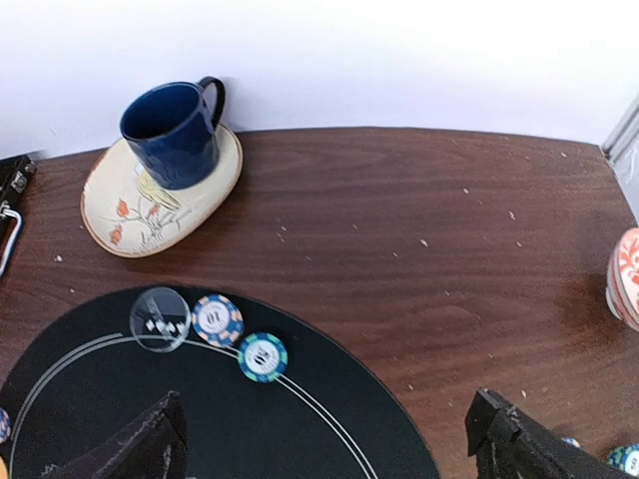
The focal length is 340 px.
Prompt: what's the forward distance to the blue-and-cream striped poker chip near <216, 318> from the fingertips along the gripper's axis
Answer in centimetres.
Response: Approximately 15.6 centimetres.

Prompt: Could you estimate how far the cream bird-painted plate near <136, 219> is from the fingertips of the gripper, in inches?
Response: I'd put it at 12.6 inches.

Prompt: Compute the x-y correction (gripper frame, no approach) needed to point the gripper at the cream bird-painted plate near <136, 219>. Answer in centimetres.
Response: It's 20.6 centimetres left and 2.7 centimetres down.

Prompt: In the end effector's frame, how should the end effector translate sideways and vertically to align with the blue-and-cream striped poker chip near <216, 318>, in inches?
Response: You'd move 3.7 inches left and 3.3 inches down.

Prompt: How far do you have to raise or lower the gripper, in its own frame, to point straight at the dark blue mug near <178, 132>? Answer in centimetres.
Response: Go 6.3 centimetres up.

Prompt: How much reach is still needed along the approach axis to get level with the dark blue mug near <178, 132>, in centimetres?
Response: About 22.4 centimetres along the axis.

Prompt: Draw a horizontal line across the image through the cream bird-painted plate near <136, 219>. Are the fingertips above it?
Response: No.

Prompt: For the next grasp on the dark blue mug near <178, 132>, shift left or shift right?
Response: Left, judging by the image.

